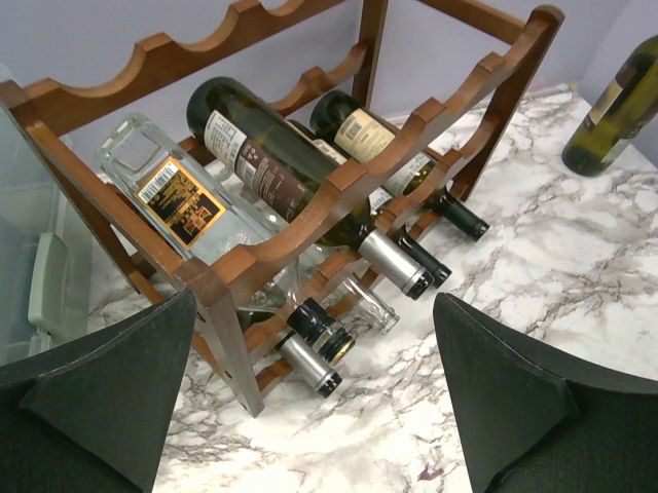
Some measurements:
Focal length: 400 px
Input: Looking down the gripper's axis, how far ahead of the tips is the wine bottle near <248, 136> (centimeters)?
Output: 23.9 centimeters.
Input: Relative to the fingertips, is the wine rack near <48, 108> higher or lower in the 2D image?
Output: Higher.
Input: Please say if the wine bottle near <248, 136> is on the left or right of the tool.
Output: Left.
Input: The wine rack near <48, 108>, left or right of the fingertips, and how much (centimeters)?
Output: Left: 19.6 centimeters.
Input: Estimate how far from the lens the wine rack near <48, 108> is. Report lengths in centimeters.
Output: 28.5 centimeters.
